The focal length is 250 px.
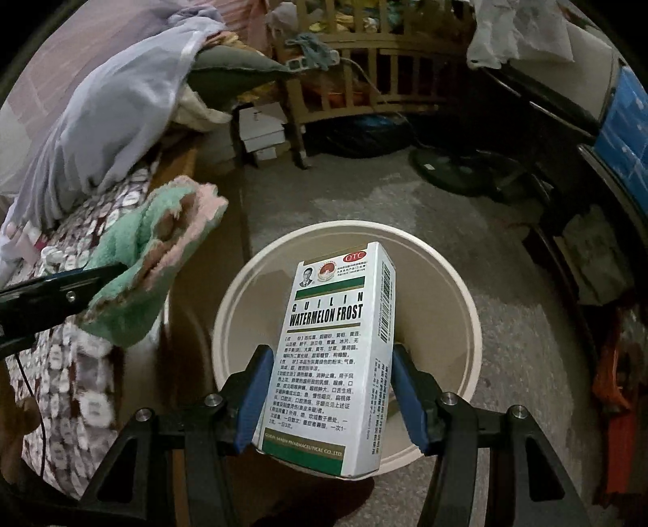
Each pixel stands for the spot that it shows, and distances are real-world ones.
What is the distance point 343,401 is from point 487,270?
730 millimetres

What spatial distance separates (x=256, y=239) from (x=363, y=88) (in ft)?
2.21

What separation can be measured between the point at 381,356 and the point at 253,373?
51 millimetres

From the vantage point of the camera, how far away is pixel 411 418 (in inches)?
2.99

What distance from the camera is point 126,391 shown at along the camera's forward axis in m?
0.13

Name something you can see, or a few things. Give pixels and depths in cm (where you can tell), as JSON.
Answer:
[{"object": "bin", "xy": [466, 292], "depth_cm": 22.5}, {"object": "cloth", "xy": [134, 260]}, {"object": "wooden crib", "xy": [385, 73]}]

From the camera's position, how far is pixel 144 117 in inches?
7.96

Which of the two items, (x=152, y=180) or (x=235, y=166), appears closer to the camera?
(x=152, y=180)

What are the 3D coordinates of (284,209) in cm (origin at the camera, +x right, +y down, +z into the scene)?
(-14.3, -26.5, 81.8)

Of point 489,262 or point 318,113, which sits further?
point 318,113

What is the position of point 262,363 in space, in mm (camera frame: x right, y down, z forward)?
(-27, 32, 99)

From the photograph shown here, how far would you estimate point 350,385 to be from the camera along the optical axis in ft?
0.28

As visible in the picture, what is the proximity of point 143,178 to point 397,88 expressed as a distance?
89.3 cm

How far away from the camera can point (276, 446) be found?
0.09 m

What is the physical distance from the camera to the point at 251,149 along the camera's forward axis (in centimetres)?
87.1

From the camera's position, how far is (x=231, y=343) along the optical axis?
240 millimetres

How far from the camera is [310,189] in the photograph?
2.814 ft

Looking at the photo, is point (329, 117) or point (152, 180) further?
point (329, 117)
